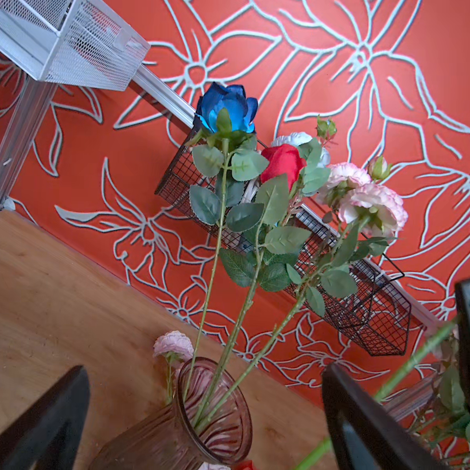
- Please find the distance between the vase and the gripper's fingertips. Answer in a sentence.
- It measures 0.248 meters.
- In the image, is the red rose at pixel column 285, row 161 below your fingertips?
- No.
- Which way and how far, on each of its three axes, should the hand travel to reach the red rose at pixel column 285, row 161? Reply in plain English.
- 0.097 meters right, 0.015 meters up and 0.239 meters forward, relative to the hand.
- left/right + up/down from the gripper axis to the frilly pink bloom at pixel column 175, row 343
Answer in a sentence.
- To center the frilly pink bloom at pixel column 175, row 343 on the tool axis, the gripper moves 0.050 meters left and 0.328 meters down.
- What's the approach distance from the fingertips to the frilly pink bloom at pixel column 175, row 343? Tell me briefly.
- Close to 0.301 meters.
